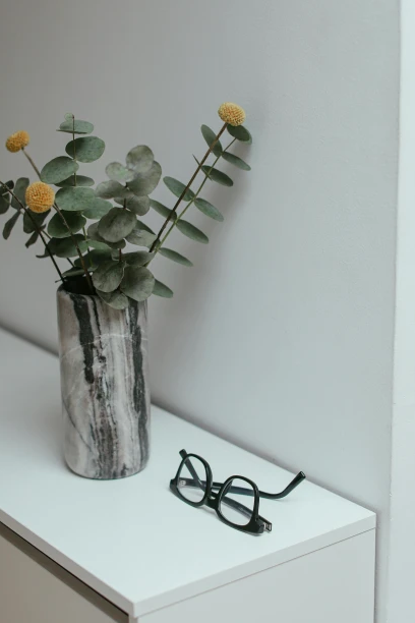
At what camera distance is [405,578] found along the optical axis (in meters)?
1.09

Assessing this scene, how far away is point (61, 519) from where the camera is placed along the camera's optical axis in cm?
106

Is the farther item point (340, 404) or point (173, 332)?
point (173, 332)

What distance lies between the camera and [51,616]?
104cm

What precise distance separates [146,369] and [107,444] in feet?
0.34

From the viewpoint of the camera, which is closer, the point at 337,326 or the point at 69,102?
the point at 337,326

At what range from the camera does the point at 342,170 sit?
3.32 ft

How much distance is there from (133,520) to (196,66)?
576 millimetres

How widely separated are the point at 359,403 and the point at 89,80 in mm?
701

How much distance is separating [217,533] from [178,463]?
0.62 feet

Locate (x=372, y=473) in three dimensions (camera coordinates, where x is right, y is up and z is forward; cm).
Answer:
(19, -19, 106)

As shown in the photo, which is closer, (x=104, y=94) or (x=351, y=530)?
(x=351, y=530)

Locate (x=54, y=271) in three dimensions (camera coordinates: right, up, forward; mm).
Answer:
(-266, 70, 1616)

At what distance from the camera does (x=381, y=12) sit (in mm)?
930

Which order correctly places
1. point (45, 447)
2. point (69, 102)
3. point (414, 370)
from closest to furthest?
point (414, 370) < point (45, 447) < point (69, 102)

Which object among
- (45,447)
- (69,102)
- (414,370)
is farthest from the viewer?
(69,102)

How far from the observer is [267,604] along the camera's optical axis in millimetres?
989

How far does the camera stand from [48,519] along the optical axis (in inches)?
41.8

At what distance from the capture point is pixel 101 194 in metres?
1.03

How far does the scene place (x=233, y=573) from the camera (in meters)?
0.95

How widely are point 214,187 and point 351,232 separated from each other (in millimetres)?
249

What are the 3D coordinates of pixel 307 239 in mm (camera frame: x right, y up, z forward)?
(116, 83, 1077)

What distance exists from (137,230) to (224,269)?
0.61 ft
